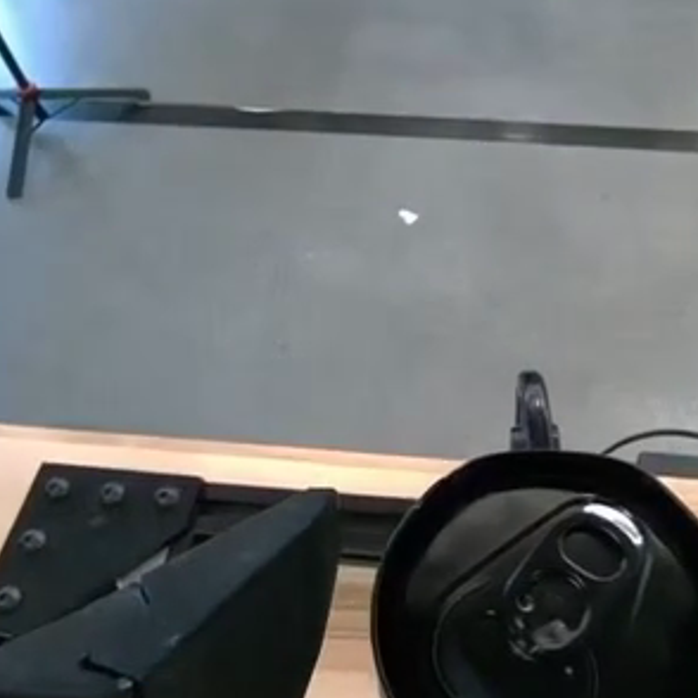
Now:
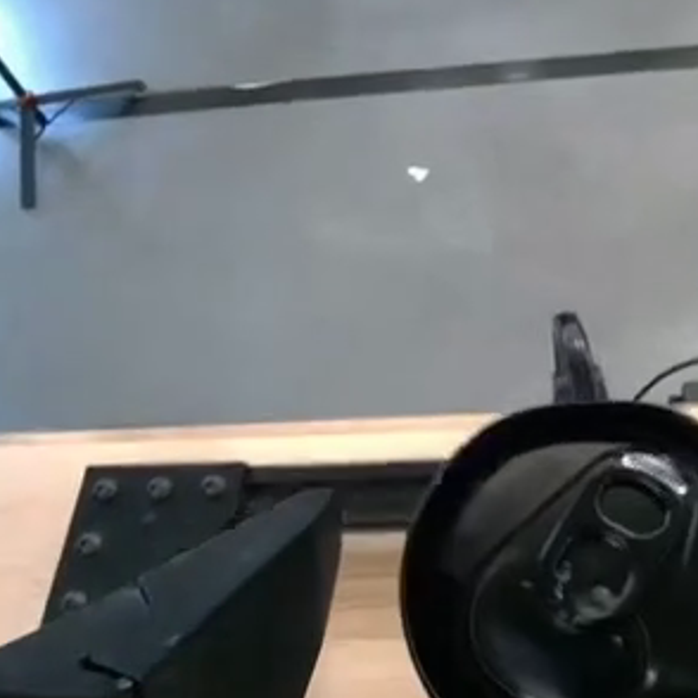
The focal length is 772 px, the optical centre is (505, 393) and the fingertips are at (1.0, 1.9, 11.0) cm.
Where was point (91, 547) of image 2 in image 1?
[35, 543]
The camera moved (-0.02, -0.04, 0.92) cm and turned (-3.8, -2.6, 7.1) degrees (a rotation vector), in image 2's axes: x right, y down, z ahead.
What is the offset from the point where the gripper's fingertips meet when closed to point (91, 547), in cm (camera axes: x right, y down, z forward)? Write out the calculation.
Same point in image 1: (35, 543)
Lens distortion: small
Without the rotation = (35, 543) rotated by (3.8, 2.6, -7.1) degrees = (105, 540)
Shift in x = 105 - 91 = 14 px
Pixels from centre = 105 - 505 = -400 px
Depth = (focal length × move right - pixels from centre × move ahead) / shift = (772 × (-0.02) - (-400) × 0.92) / 14 = (-15.44 - (-368)) / 14 = 352.56 / 14 = 25.2 cm
Right of the camera ≈ -13.7 cm
Down from the camera ≈ 5.1 cm
From the fingertips = (right, down, depth) - fingertips = (-13.7, 5.1, 25.2) - (1.0, 1.9, 11.0) = (-14.7, 3.2, 14.2) cm
Between the fingers? no
